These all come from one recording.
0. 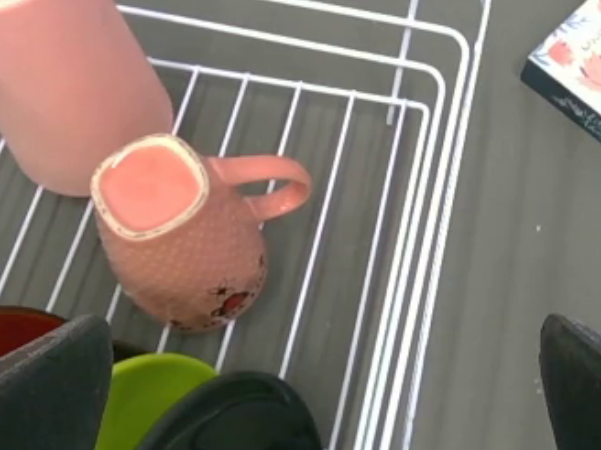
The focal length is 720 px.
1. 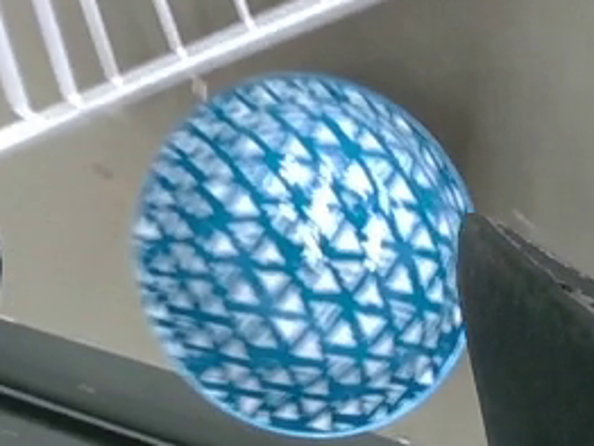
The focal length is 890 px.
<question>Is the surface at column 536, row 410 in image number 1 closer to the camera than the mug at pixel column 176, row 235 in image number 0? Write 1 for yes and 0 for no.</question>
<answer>1</answer>
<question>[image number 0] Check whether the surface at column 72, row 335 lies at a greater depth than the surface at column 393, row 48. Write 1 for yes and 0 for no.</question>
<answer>0</answer>
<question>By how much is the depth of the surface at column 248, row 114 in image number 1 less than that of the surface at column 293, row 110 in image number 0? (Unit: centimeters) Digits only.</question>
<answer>14.1</answer>
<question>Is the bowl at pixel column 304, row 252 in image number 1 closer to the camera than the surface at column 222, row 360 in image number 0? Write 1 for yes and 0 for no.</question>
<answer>1</answer>
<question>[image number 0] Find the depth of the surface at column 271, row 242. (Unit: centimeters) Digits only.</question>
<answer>38.8</answer>
